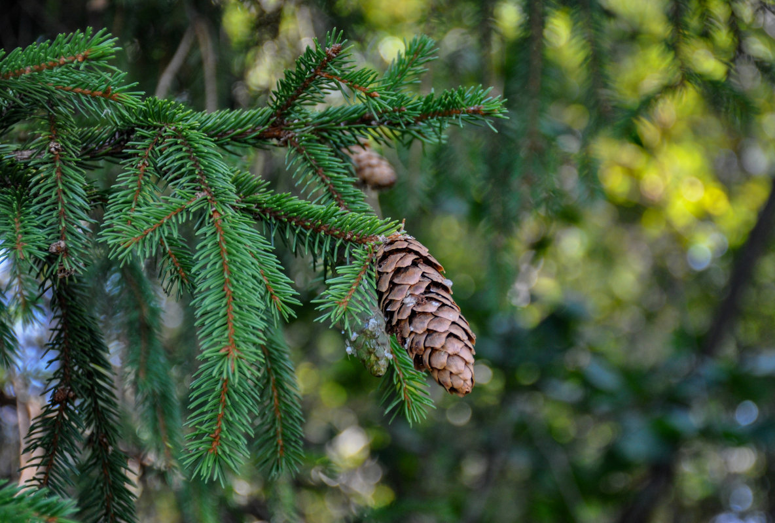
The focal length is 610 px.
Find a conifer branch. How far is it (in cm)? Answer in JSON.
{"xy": [58, 410], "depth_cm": 40.7}
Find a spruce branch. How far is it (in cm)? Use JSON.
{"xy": [150, 364], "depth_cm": 49.2}
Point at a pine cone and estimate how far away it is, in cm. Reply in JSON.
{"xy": [425, 313], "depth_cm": 34.2}
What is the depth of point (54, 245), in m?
0.328
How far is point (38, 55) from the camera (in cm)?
33.7
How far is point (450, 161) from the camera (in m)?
0.723
